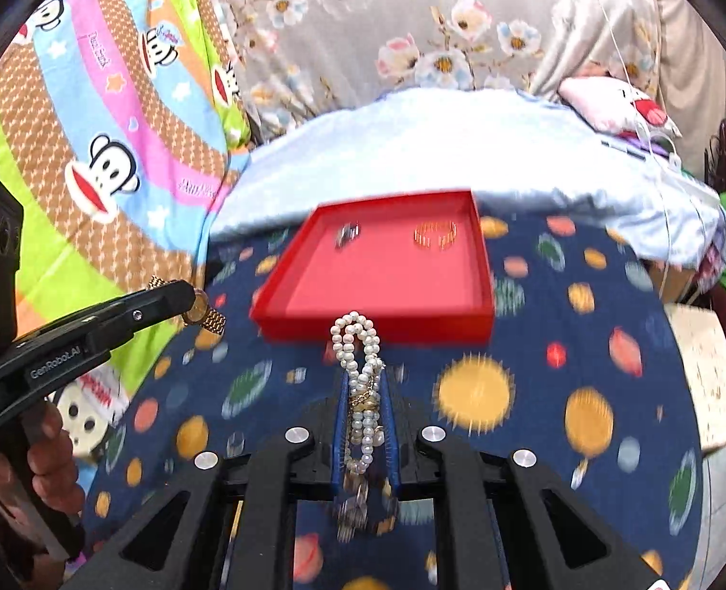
Input: Which one is closer up, the watch @ (205, 314) or the surface at (550, 181)?
Output: The watch @ (205, 314).
Input: how about the surface at (302, 119), is it farther than 60 centimetres from the camera
(Y/N)
Output: Y.
Input: Pick the nearer of the surface at (475, 405) and the surface at (313, 209).
Output: The surface at (475, 405).
Input: Does the surface at (596, 366) appear deeper in the image than the surface at (579, 310)? (Y/N)
Output: N.
Input: how far apart the watch @ (205, 314) and the surface at (579, 310)
Output: About 33.8 centimetres.
Input: Calculate the distance from the surface at (302, 119) to the surface at (457, 298).
Output: About 116.9 centimetres.
